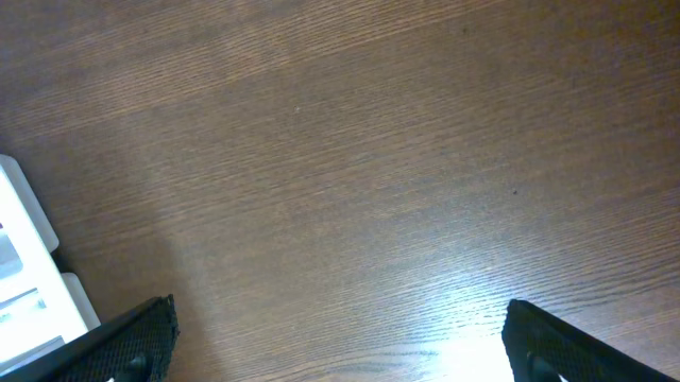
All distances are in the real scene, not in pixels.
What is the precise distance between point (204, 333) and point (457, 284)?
0.222 metres

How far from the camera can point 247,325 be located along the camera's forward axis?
297 mm

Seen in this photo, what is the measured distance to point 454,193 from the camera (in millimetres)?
286

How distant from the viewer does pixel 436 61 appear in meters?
0.276

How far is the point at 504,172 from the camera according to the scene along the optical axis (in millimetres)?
284

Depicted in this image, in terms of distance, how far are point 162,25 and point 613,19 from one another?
360mm

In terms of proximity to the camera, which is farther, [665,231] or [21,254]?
[665,231]

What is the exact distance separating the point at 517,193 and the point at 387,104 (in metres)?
0.132

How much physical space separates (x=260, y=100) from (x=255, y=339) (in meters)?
0.204

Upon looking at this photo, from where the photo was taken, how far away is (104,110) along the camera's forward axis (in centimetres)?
28.1

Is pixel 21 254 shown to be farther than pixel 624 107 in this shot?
No

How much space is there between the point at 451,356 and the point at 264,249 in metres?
0.187

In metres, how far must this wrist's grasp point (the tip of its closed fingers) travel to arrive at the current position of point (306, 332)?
0.223

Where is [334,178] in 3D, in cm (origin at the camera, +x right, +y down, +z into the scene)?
(-0.2, -0.9, 28.5)

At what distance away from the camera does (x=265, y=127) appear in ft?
0.923

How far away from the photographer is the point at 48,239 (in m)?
0.275

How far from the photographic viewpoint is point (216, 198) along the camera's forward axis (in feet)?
0.941

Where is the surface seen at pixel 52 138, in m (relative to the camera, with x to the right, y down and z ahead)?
(-0.236, -0.043, 0.283)

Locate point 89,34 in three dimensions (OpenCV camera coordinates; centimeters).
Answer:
(-19.9, -12.5, 27.5)

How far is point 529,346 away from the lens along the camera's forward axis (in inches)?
3.24

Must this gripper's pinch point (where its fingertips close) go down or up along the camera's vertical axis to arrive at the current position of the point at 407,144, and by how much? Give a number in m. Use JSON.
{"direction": "up", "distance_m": 0.071}

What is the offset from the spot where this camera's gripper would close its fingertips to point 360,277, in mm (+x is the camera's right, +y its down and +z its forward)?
(20, 40, 198)

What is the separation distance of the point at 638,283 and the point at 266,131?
341 millimetres

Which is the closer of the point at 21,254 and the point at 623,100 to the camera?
the point at 21,254

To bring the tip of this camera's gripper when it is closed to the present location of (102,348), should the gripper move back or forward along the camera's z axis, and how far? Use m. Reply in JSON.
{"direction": "back", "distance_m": 0.028}
